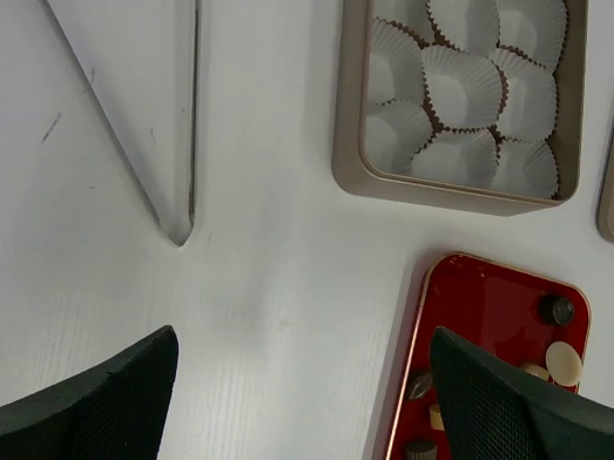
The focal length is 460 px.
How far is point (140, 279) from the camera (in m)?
0.324
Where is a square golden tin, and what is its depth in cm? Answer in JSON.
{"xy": [353, 106], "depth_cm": 32.3}
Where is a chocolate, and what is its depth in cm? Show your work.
Location: (422, 452)
Endpoints: (405, 455), (436, 455)
Size in pixels = 436 - 405 = 31 px
True size ~ 2.5 cm
Depth = focal length * true size / size in pixels = 460 * 2.5 / 31 = 37.1 cm
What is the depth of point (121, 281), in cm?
32.0
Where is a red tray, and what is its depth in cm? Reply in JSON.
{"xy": [483, 305], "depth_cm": 39.6}
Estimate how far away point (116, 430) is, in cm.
10.2
